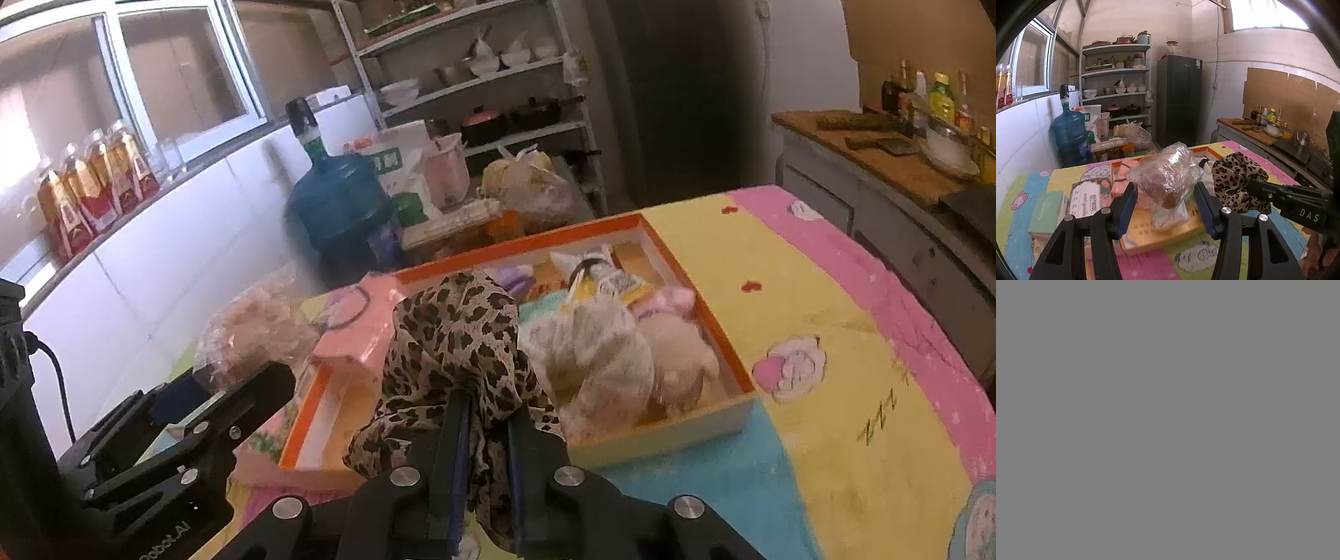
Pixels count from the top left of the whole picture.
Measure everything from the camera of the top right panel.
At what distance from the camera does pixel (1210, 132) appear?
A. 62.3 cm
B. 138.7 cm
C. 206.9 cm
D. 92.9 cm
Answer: C.
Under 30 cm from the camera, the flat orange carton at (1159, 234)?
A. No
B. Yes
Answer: B.
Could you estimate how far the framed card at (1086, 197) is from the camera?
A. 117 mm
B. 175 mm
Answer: B.
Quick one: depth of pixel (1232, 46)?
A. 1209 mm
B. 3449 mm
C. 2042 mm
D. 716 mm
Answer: A.
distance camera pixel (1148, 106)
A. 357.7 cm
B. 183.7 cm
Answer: B.
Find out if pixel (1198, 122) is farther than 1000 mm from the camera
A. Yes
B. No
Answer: A.
